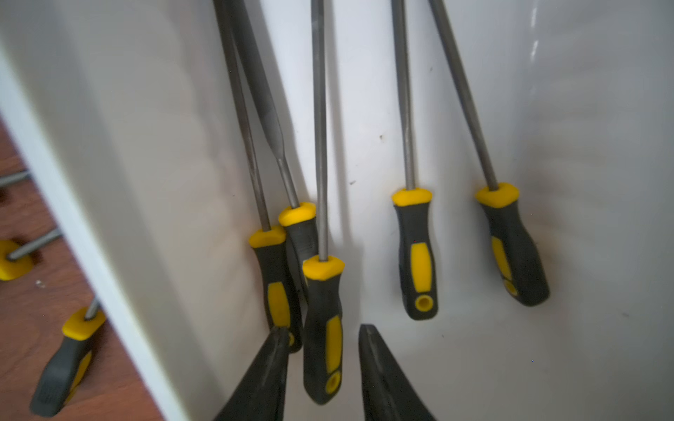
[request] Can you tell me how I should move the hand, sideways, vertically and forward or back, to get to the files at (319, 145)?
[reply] 0.2 inches to the left, then 2.6 inches up, then 1.5 inches forward
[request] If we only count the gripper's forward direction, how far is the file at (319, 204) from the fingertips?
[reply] About 1.1 inches
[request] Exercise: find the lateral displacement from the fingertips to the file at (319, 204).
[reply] 0.2 inches to the left
